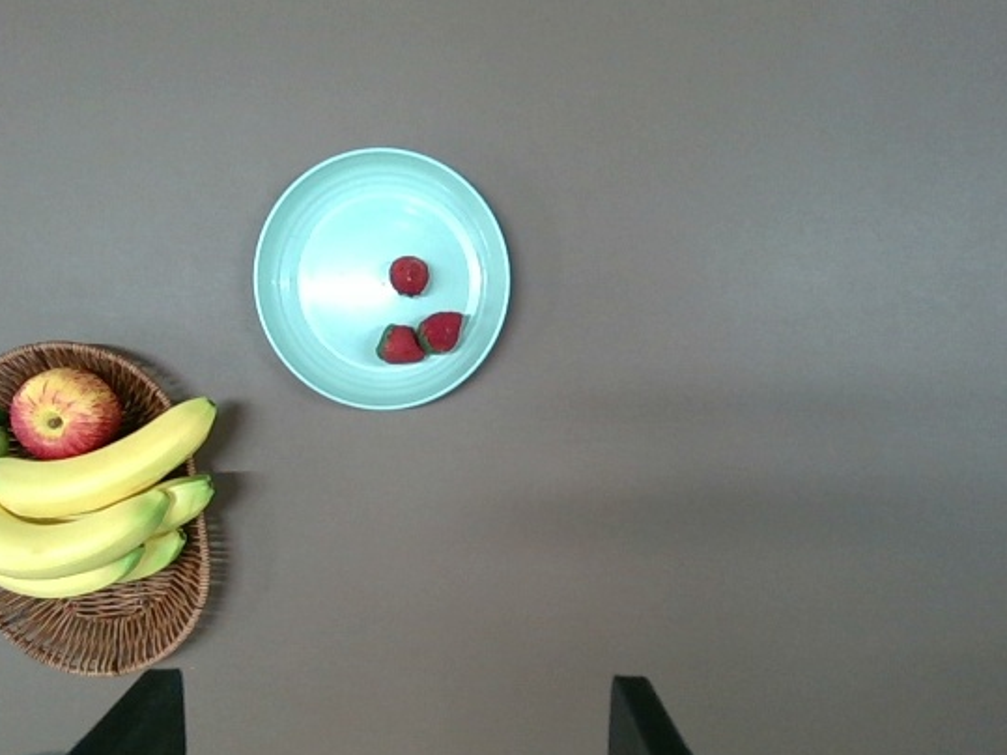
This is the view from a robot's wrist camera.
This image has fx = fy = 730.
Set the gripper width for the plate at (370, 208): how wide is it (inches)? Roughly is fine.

Something like 8 in.

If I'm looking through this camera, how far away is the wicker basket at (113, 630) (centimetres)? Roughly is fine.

I'd say 62 cm.

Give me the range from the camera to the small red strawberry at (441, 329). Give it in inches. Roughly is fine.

It's about 22 in away.

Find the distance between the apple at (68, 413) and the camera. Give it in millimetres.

About 531 mm.

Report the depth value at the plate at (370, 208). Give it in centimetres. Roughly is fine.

Approximately 57 cm.

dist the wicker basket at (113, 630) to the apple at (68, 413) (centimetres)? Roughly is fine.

That's roughly 20 cm.

